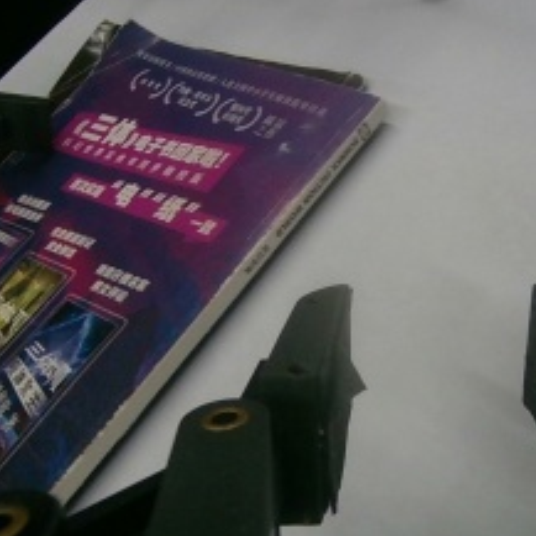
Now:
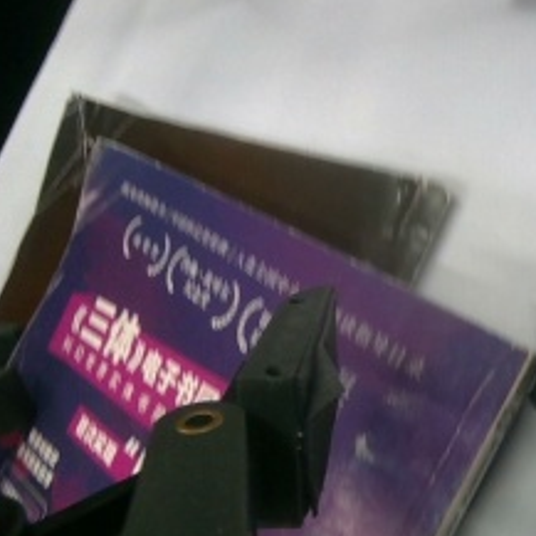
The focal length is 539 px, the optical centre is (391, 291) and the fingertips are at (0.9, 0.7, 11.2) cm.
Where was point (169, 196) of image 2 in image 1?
[175, 58]
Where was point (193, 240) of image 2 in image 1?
[190, 78]
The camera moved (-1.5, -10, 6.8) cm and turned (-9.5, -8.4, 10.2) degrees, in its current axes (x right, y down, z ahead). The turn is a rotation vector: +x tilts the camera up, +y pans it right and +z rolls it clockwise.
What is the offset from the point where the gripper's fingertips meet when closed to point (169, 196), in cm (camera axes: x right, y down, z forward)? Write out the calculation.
Same point in image 1: (175, 58)
Lens distortion: small
With the camera's turn undone = (175, 58) rotated by (9.5, 8.4, -10.2) degrees = (202, -2)
Disparity in y = -2 - 196 = -198 px
Pixels from centre = -2 - 291 = -293 px
Depth = (focal length * move down - pixels from centre * move ahead) / disparity = (539 * (-10) - (-293) * 6.8) / (-198) = (-5390 - (-1992.4)) / (-198) = -3397.6 / (-198) = 17.2 cm
Right of the camera = (x - centre x) * depth / focal length = (169 - 391) * 17.2 / 539 = -7.1 cm
Down from the camera = (y - centre y) * depth / focal length = (196 - 291) * 17.2 / 539 = -3.0 cm
From the fingertips = (right, down, depth) - fingertips = (-7.1, -3.0, 17.2) - (0.9, 0.7, 11.2) = (-8.0, -3.7, 6.0) cm
Between the fingers? no
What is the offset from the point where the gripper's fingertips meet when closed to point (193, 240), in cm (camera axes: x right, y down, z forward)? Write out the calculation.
Same point in image 1: (190, 78)
Lens distortion: small
With the camera's turn undone = (190, 78) rotated by (9.5, 8.4, -10.2) degrees = (221, 15)
Disparity in y = 15 - 240 = -225 px
Pixels from centre = 15 - 291 = -276 px
Depth = (focal length * move down - pixels from centre * move ahead) / disparity = (539 * (-10) - (-276) * 6.8) / (-225) = (-5390 - (-1876.8)) / (-225) = -3513.2 / (-225) = 15.6 cm
Right of the camera = (x - centre x) * depth / focal length = (193 - 391) * 15.6 / 539 = -5.7 cm
Down from the camera = (y - centre y) * depth / focal length = (240 - 291) * 15.6 / 539 = -1.5 cm
From the fingertips = (right, down, depth) - fingertips = (-5.7, -1.5, 15.6) - (0.9, 0.7, 11.2) = (-6.6, -2.2, 4.4) cm
Between the fingers? no
